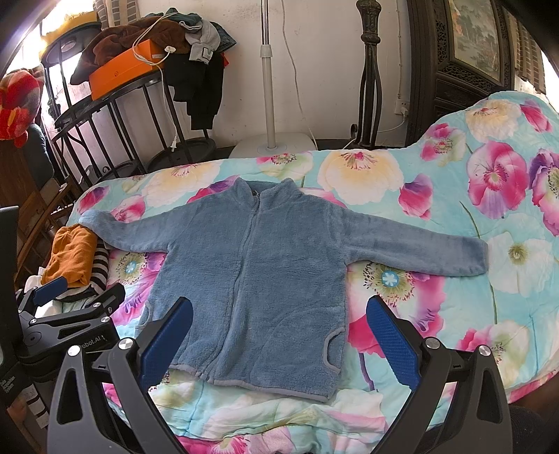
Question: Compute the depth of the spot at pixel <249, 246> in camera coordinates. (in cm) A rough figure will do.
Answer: The distance from the camera to the spot at pixel <249, 246> is 41 cm.

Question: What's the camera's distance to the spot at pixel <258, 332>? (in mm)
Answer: The spot at pixel <258, 332> is at a depth of 292 mm.

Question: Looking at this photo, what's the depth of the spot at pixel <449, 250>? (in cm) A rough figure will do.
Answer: The spot at pixel <449, 250> lies at roughly 34 cm from the camera.

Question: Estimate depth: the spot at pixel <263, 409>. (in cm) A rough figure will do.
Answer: The spot at pixel <263, 409> has a depth from the camera of 20 cm.

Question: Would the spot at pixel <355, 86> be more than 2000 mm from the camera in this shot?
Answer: no

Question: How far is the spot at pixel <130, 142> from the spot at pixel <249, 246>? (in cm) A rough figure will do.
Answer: The distance separating the spot at pixel <130, 142> and the spot at pixel <249, 246> is roughly 70 cm.

